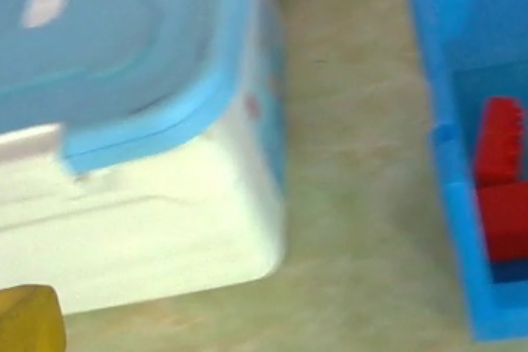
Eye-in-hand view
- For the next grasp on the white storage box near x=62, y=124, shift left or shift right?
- left
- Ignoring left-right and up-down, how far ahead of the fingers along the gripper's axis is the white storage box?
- approx. 14.9 cm
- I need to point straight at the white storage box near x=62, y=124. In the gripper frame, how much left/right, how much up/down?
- 11.6 cm left / 6.6 cm down
